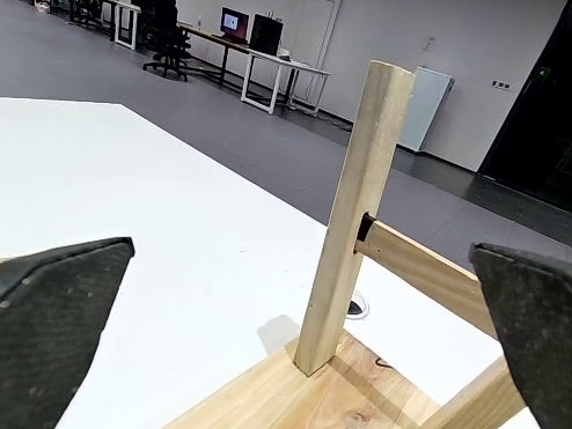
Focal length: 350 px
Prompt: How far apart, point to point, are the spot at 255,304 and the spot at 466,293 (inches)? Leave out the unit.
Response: 7.7

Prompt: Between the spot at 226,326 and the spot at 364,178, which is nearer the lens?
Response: spot at 364,178

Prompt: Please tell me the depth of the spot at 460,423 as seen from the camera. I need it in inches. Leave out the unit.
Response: 7.4

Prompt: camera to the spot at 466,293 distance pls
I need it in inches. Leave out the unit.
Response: 7.5

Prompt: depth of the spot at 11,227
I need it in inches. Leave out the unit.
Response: 13.4

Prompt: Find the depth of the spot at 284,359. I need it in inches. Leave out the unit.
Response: 10.0

